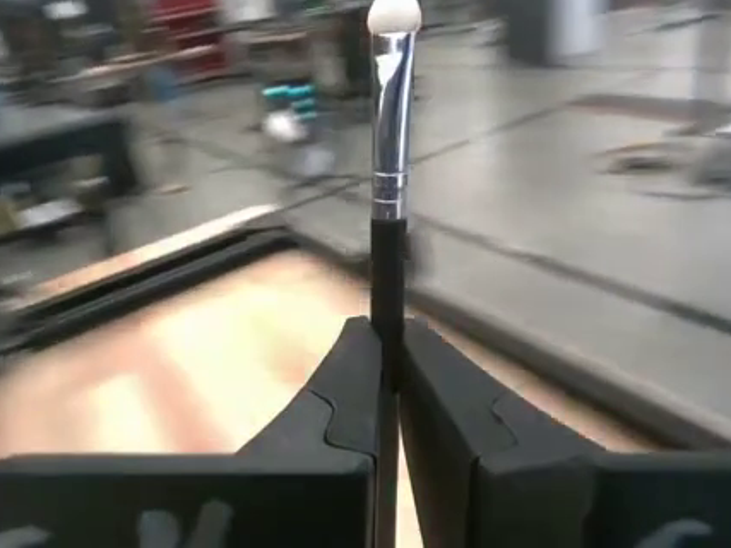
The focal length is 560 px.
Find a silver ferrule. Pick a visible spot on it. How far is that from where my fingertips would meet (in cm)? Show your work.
Where the fingertips would meet: at (387, 337), depth ≈ 10.9 cm
Silver ferrule: at (394, 45), depth ≈ 9.6 cm
Ahead = object depth - fingertip depth = 9.6 - 10.9 = -1.3 cm
Right of the fingertips ≈ 0.0 cm
Down from the fingertips ≈ -5.2 cm
Total distance = √(ahead² + right² + down²) = √((-1.3)² + 0.0² + (-5.2)²) = 5.4 cm
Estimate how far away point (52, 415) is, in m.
0.44
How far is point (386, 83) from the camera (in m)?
0.10
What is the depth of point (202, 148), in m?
4.46
